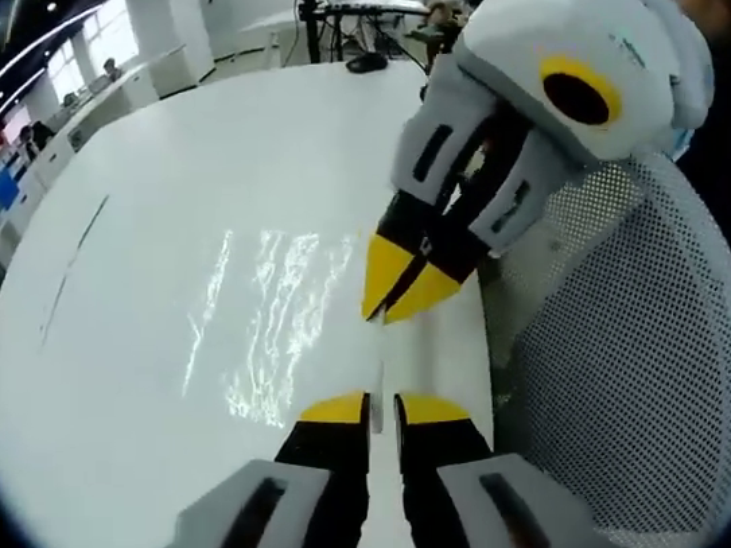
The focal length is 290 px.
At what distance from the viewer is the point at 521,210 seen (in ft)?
0.400

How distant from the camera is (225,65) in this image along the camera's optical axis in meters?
3.223

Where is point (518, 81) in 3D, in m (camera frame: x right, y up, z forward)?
(0.051, 0.064, 0.069)

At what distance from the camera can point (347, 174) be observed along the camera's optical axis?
314 millimetres

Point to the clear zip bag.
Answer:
(271, 326)

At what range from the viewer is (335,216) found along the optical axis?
11.06 inches

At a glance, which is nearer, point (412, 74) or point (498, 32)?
point (498, 32)

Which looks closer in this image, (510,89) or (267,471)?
(267,471)

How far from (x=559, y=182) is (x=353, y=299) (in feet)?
0.564

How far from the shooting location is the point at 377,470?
16.1 cm

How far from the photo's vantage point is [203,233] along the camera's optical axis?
0.283 meters

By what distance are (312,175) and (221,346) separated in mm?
213

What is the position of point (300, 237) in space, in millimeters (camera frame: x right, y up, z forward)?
(-62, 35, 269)

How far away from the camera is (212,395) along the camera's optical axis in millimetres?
193

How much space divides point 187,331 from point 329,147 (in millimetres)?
277

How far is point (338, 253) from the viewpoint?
0.256 metres

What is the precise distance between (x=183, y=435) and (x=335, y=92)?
0.555 meters

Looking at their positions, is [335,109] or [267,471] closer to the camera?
[267,471]
